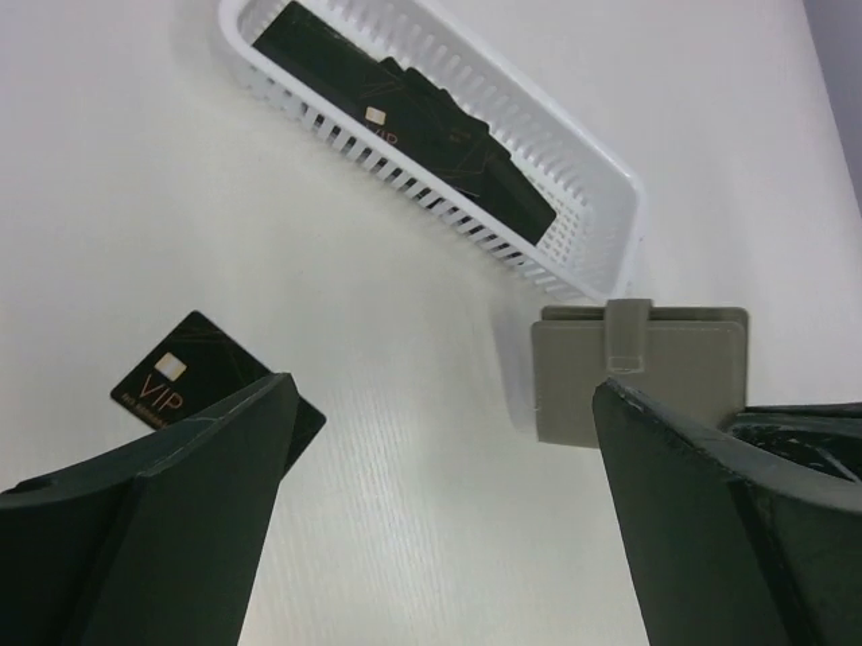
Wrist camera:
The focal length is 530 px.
Prompt: Are the gripper fingertips closer than 10 cm to the white slotted plastic basket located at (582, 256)?
Response: No

